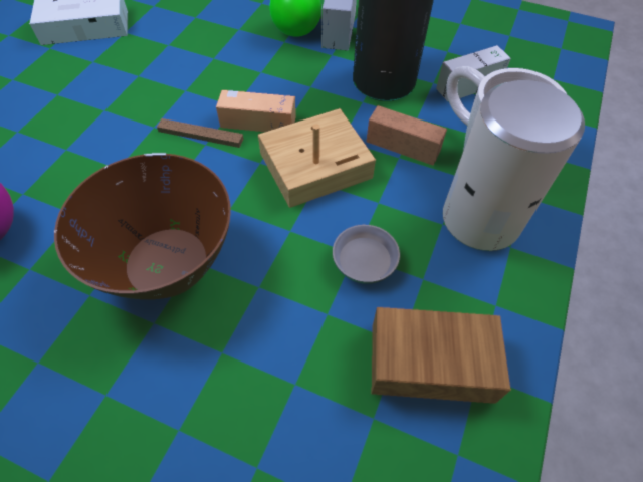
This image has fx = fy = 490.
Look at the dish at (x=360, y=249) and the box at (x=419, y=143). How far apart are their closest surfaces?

10 centimeters

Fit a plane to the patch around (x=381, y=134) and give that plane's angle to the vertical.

0 degrees

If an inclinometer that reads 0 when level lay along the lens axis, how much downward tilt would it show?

57 degrees

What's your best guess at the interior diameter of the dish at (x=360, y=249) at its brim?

5 centimeters

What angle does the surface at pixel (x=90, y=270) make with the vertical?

24 degrees

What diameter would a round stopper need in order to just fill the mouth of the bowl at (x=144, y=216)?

11 centimeters

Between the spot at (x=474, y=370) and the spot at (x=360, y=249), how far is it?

13 centimeters

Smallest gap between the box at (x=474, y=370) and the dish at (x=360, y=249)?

3 centimeters

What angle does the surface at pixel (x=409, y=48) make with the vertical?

0 degrees

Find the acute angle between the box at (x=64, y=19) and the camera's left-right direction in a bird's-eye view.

12 degrees

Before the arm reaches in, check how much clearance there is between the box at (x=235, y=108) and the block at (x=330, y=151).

1 centimeter

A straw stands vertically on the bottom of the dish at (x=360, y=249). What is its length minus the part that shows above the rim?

1 centimeter

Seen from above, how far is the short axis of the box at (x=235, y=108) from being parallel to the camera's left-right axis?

84 degrees

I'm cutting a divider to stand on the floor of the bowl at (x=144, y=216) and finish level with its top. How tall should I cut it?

6 centimeters

